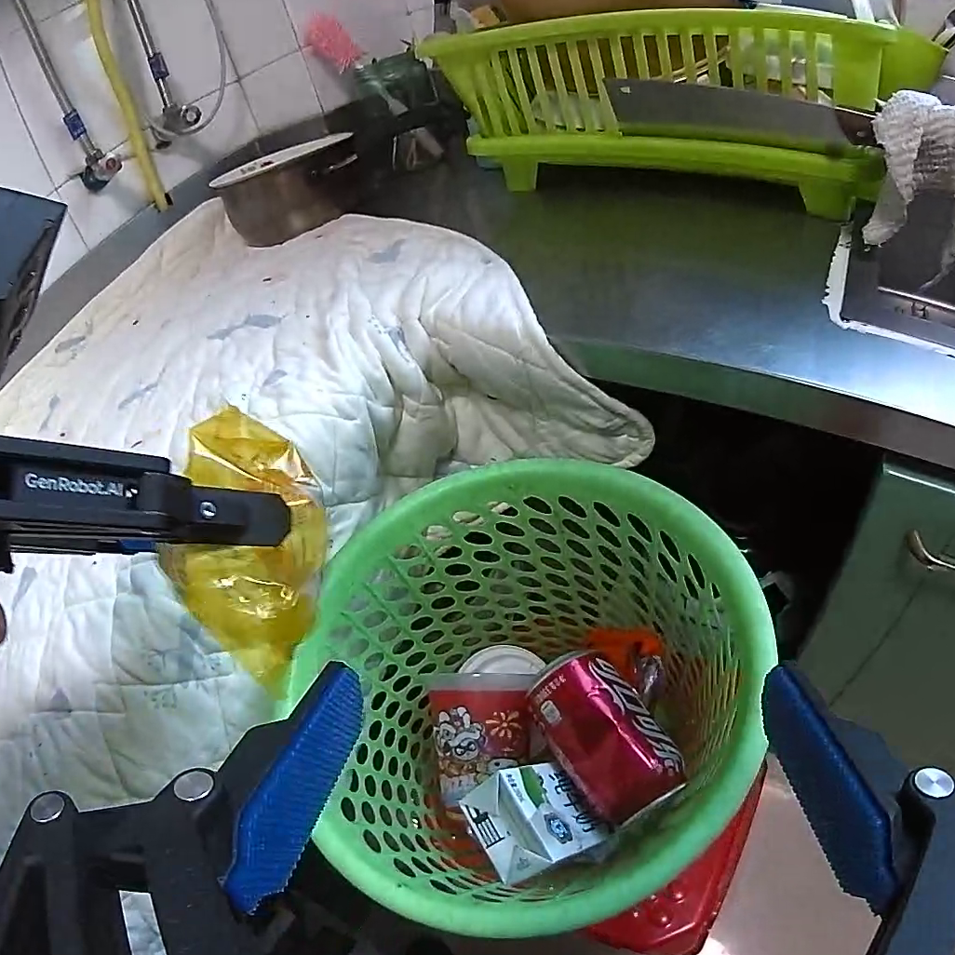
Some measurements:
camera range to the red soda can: 32.5 centimeters.
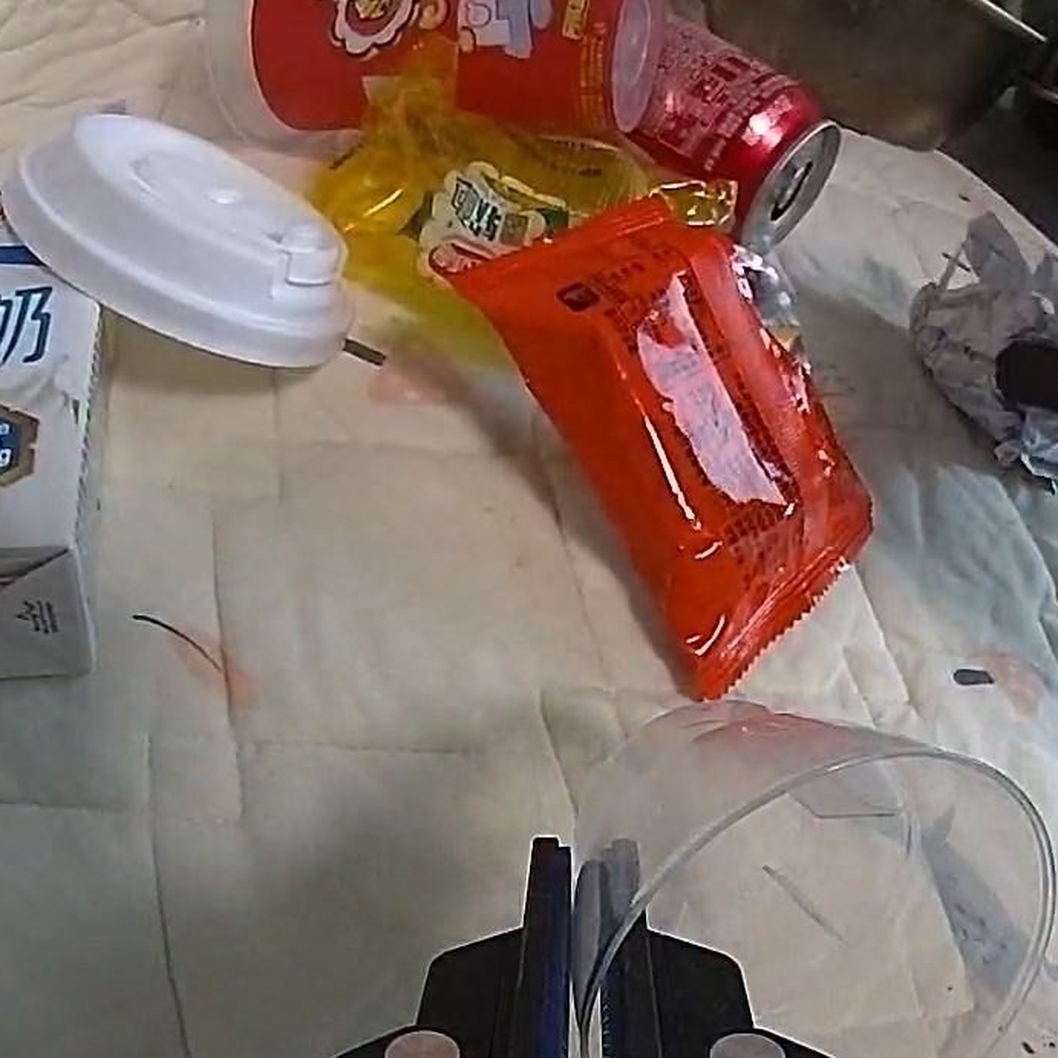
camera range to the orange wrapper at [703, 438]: 19.4 centimeters.
